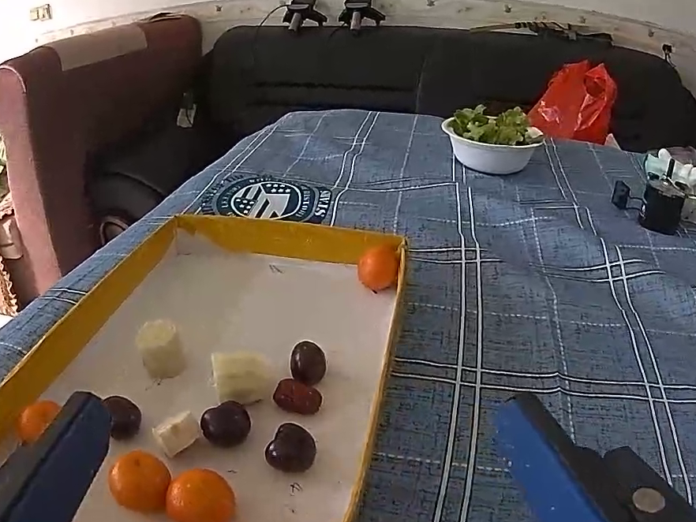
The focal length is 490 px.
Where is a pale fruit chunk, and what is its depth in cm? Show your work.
Pixel: (159, 347)
Edges: (151, 320), (169, 377)
Size in pixels = sqrt((169 - 151)**2 + (377 - 320)**2) = 60 px
Actual size ~ 4.3 cm
Distance = focal length * actual size / size in pixels = 490 * 4.3 / 60 = 35.1 cm
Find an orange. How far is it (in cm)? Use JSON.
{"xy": [199, 497], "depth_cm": 22.1}
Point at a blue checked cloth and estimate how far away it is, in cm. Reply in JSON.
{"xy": [642, 337], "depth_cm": 34.0}
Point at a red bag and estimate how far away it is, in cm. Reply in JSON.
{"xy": [576, 105], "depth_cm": 106.4}
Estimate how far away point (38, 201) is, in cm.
133.8
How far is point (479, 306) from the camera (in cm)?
39.6
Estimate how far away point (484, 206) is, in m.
0.527
